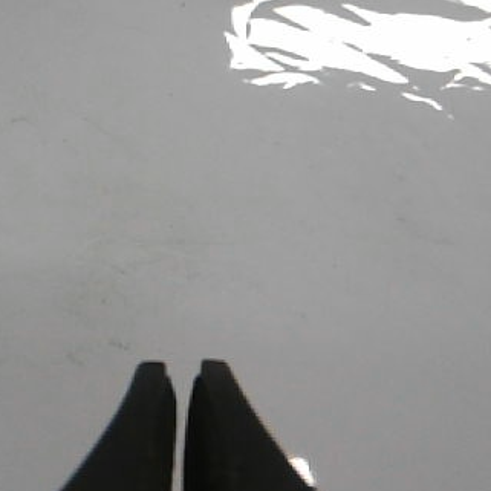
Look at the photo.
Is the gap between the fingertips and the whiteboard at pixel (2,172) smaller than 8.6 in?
yes
